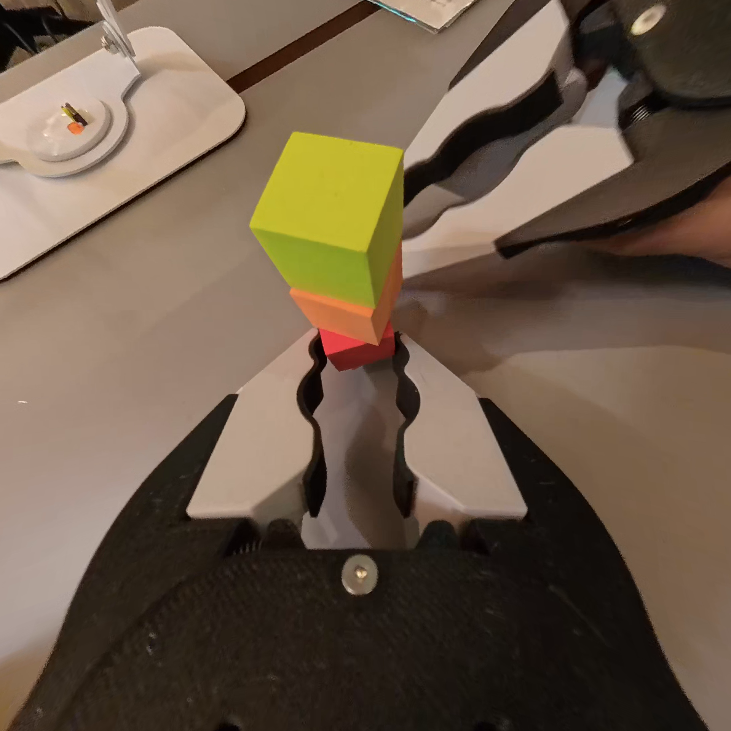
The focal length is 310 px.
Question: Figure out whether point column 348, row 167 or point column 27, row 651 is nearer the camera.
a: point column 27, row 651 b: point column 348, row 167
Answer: b

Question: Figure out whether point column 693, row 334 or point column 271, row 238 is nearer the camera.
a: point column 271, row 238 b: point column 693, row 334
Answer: a

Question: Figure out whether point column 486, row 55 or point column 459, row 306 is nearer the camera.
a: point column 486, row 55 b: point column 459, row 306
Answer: a

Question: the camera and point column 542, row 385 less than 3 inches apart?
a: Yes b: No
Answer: b

